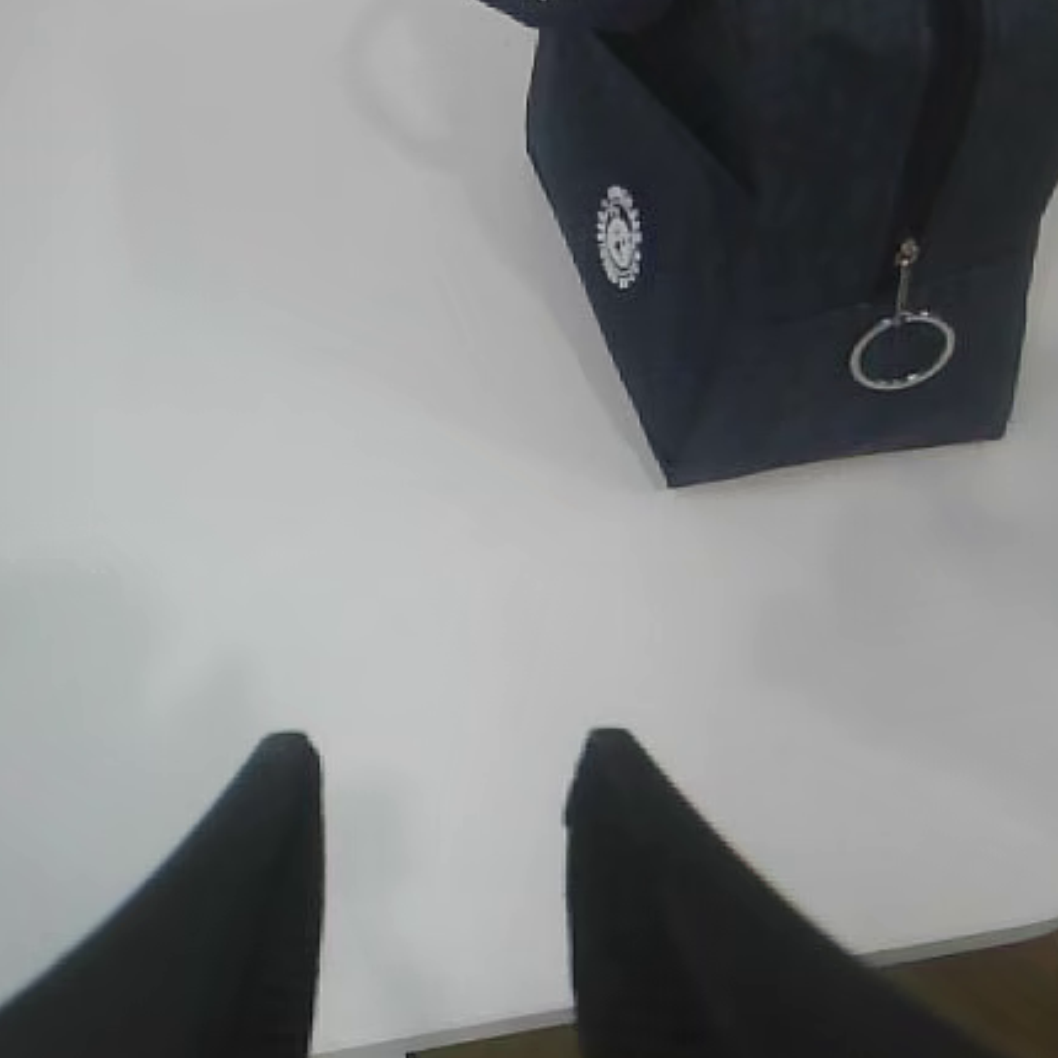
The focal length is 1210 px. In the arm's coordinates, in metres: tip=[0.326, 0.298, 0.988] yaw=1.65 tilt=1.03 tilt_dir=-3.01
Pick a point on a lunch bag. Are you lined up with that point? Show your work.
Lunch bag: pixel (788, 195)
Going straight down, the gripper lands: below the picture
Offset right in the picture ≈ 0.086 m
Offset up in the picture ≈ 0.224 m
Picture right, in the arm's axes = (cos(yaw), sin(yaw)) = (cos(1.65), sin(1.65)) = (-0.079, 0.997)
Picture up, in the arm's axes = (-sin(yaw), cos(yaw)) = (-0.997, -0.079)
Move = offset right × picture right + offset up × picture up = 0.086 × (-0.079, 0.997) + 0.224 × (-0.997, -0.079) = (-0.230, 0.068) m
Goal = tip + move = (0.326, 0.298) + (-0.230, 0.068) = (0.096, 0.366) m
Length of the move = √((-0.230)² + 0.068²) = 0.240 m
Lined up (within 0.02 m)? 0.240 ≥ 0.02, so no
